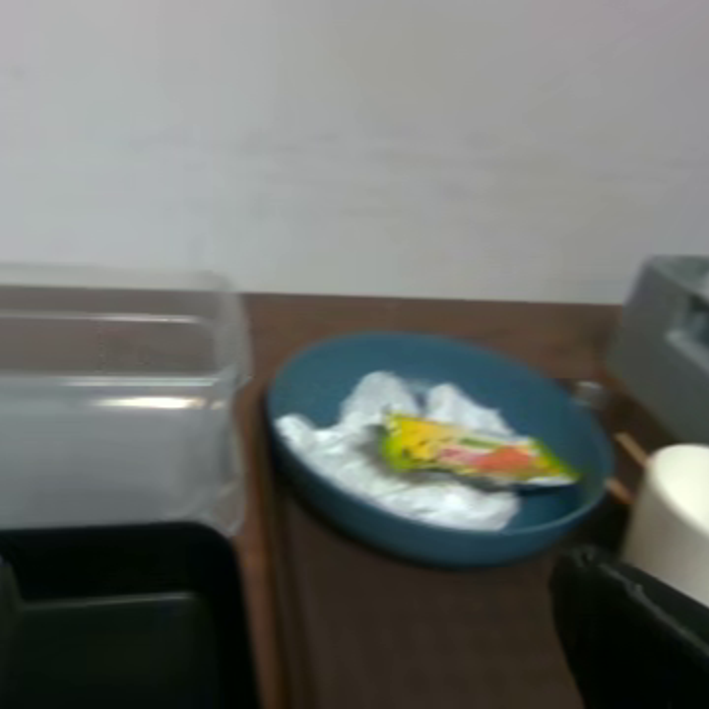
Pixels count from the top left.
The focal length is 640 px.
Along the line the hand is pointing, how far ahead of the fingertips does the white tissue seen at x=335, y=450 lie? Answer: Roughly 269 mm.
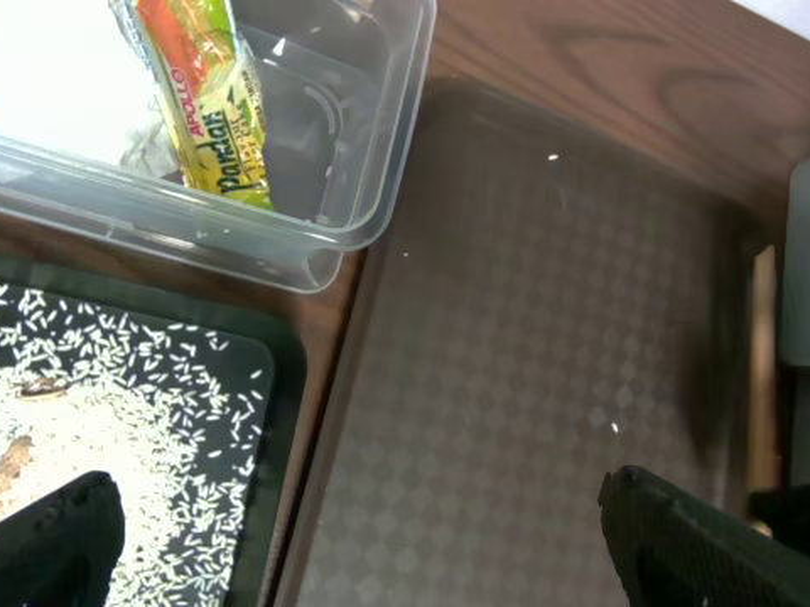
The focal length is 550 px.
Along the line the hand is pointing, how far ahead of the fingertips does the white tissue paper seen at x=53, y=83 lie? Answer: Roughly 221 mm.
